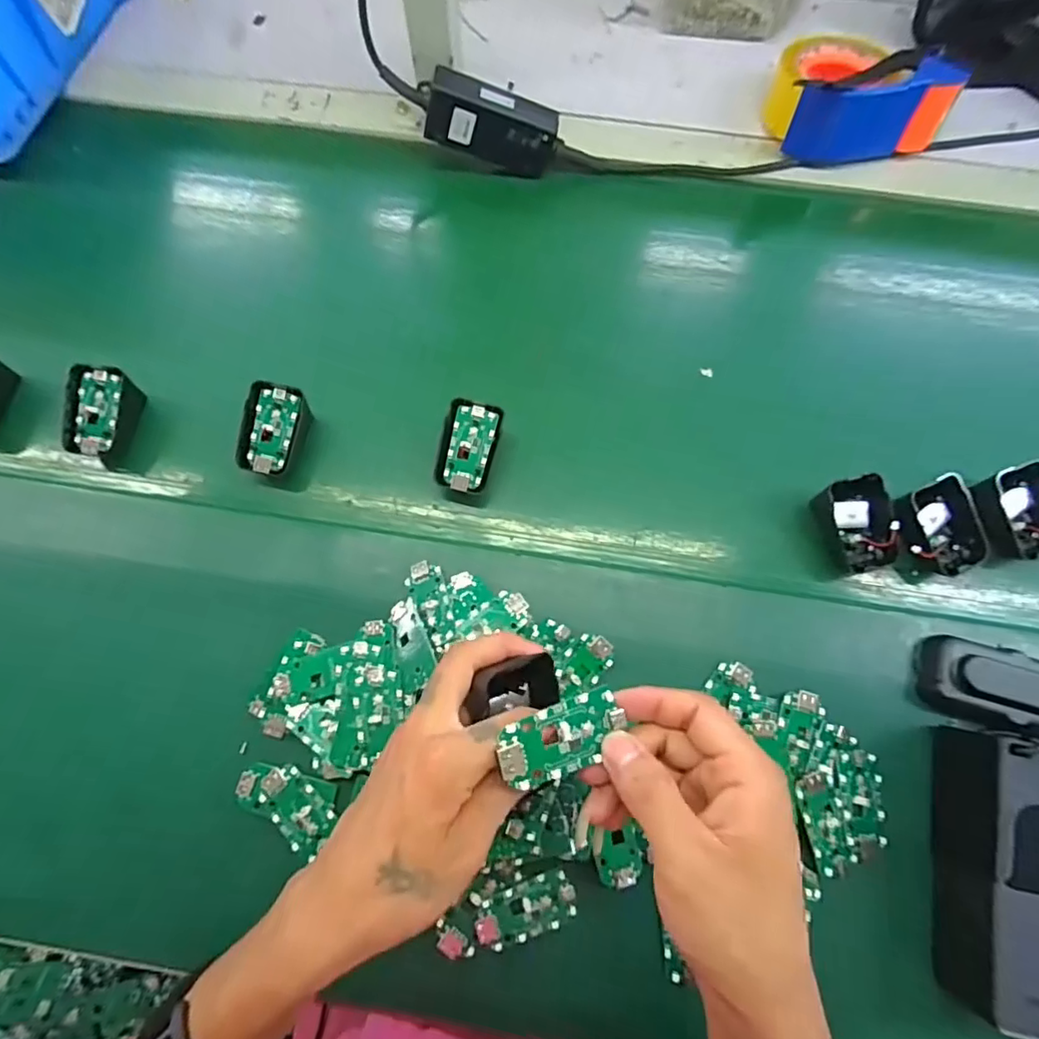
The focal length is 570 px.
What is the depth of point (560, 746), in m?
0.256
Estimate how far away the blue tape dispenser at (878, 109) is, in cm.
53.6
